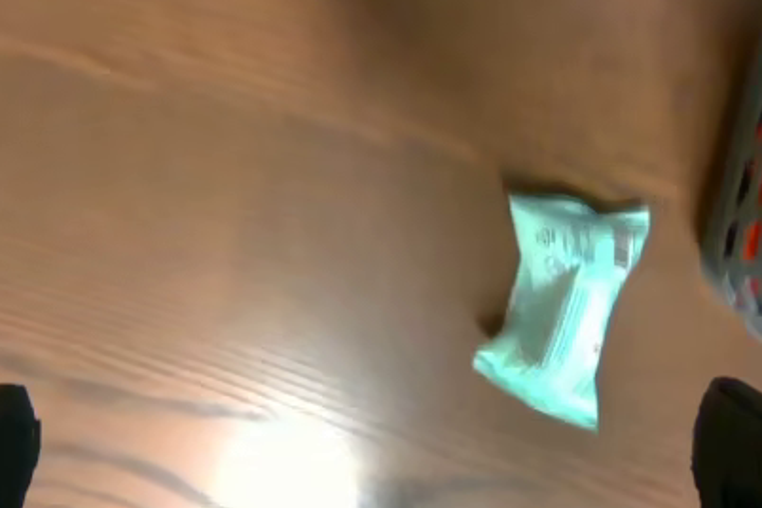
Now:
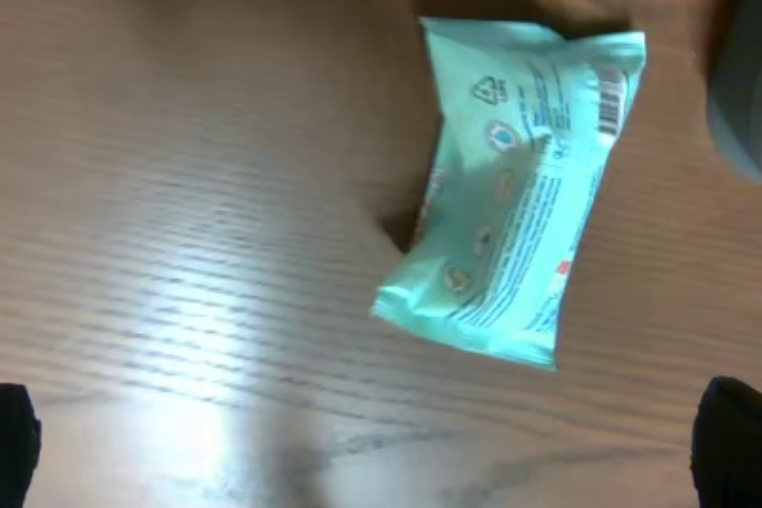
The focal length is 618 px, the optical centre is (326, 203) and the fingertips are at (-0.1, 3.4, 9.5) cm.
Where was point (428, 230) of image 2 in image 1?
[509, 322]
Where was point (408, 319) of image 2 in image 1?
[494, 376]
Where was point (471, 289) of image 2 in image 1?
[534, 357]
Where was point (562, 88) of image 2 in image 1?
[589, 236]
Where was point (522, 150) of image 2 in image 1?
[566, 273]
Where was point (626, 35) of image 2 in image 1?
[637, 213]
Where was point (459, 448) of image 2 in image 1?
[530, 497]
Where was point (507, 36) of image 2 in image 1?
[560, 208]
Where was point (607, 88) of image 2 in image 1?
[619, 239]
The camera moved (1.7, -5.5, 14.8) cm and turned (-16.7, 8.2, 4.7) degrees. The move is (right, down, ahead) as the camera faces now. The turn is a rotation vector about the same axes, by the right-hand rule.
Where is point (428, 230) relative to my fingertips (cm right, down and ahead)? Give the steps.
Match in image 1: (509, 322)
Lens distortion: small
Corrected for the turn = (509, 322) rotated by (16.7, -8.2, -4.7) degrees = (416, 128)
Disparity in y = 128 - 230 = -102 px
Pixels from centre = 128 - 203 = -75 px
Depth = (focal length * move down - pixels from centre * move ahead) / disparity = (618 * (-5.5) - (-75) * 14.8) / (-102) = (-3399 - (-1110)) / (-102) = -2289 / (-102) = 22.4 cm
Right of the camera = (x - centre x) * depth / focal length = (428 - 326) * 22.4 / 618 = 3.7 cm
Down from the camera = (y - centre y) * depth / focal length = (230 - 203) * 22.4 / 618 = 1.0 cm
Offset = (right, down, depth) - fingertips = (3.7, 1.0, 22.4) - (-0.1, 3.4, 9.5) = (3.8, -2.4, 12.9) cm
Would the fingertips close on that exact spot? no
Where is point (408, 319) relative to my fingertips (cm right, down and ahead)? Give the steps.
Match in image 1: (494, 376)
Lens distortion: small
Corrected for the turn = (494, 376) rotated by (16.7, -8.2, -4.7) degrees = (403, 179)
Disparity in y = 179 - 319 = -140 px
Pixels from centre = 179 - 203 = -24 px
Depth = (focal length * move down - pixels from centre * move ahead) / disparity = (618 * (-5.5) - (-24) * 14.8) / (-140) = (-3399 - (-355.2)) / (-140) = -3043.8 / (-140) = 21.7 cm
Right of the camera = (x - centre x) * depth / focal length = (408 - 326) * 21.7 / 618 = 2.9 cm
Down from the camera = (y - centre y) * depth / focal length = (319 - 203) * 21.7 / 618 = 4.1 cm
Offset = (right, down, depth) - fingertips = (2.9, 4.1, 21.7) - (-0.1, 3.4, 9.5) = (3.0, 0.7, 12.2) cm
Would the fingertips close on that exact spot? no
